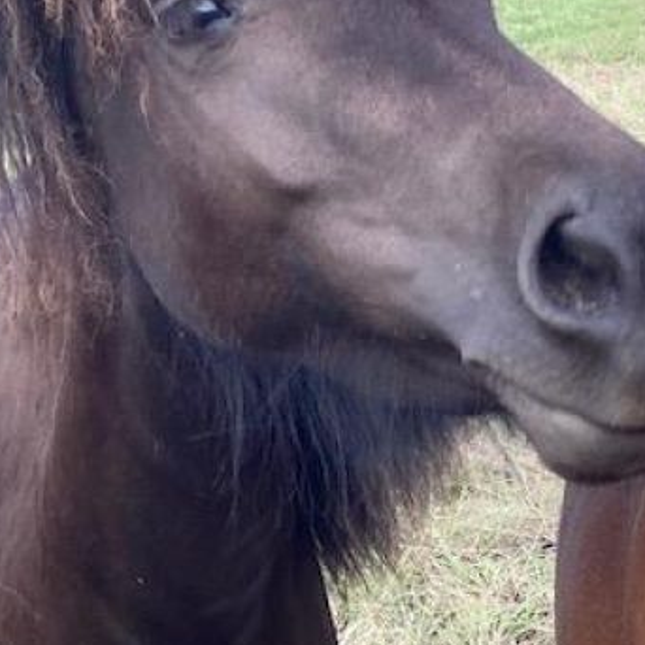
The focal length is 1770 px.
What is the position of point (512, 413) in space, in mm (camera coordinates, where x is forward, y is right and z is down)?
(1615, 172, 83)

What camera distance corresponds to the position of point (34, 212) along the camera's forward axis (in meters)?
2.05

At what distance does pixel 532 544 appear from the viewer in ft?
12.6

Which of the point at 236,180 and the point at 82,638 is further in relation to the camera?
the point at 82,638

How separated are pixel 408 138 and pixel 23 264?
0.65 m

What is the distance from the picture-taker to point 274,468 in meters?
2.08

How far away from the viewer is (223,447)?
207 cm

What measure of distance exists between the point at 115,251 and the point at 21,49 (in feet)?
0.85

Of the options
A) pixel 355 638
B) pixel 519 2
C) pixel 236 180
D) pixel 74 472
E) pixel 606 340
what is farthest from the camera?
pixel 519 2

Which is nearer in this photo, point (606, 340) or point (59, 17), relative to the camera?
point (606, 340)

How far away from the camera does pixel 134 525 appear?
2.14 metres

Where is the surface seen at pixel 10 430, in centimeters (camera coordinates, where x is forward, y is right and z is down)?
(234, -41, 14)

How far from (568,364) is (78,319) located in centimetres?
80

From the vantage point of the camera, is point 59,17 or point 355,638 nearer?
point 59,17

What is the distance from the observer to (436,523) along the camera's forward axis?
3906 millimetres

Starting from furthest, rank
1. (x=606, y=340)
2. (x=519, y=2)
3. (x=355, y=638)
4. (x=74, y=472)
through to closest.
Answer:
(x=519, y=2) > (x=355, y=638) > (x=74, y=472) > (x=606, y=340)

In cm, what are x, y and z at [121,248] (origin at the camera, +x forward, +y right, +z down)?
(202, -23, -9)

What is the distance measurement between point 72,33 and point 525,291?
0.68 meters

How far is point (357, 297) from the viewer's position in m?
1.74

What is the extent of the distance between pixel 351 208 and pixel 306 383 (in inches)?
12.6

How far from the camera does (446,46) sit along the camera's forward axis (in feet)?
5.48

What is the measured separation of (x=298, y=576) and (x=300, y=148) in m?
0.75

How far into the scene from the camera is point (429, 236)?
163 cm
